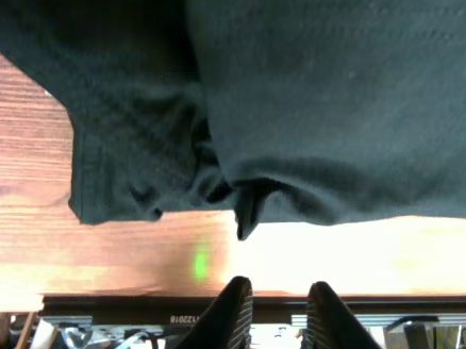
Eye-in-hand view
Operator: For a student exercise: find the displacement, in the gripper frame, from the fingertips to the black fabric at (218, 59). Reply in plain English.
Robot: The displacement from the fingertips to the black fabric at (218, 59) in the end-effector frame is 1.8 centimeters to the left, 5.7 centimeters up and 3.6 centimeters forward.
